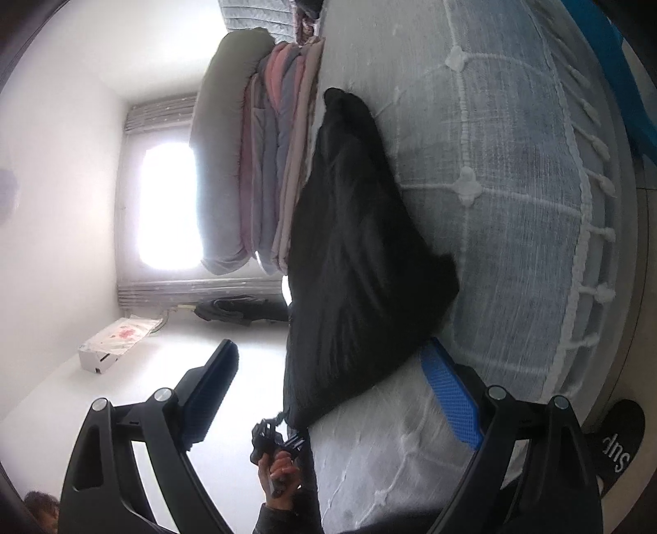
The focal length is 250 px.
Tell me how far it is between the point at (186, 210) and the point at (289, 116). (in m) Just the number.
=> 2.35
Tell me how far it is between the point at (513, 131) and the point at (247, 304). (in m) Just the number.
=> 2.52
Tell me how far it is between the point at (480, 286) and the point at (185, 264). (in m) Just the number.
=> 2.93
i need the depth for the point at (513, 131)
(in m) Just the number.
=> 0.07
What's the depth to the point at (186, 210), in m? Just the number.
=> 2.41
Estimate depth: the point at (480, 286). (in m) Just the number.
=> 0.10
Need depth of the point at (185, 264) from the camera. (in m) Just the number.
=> 2.49
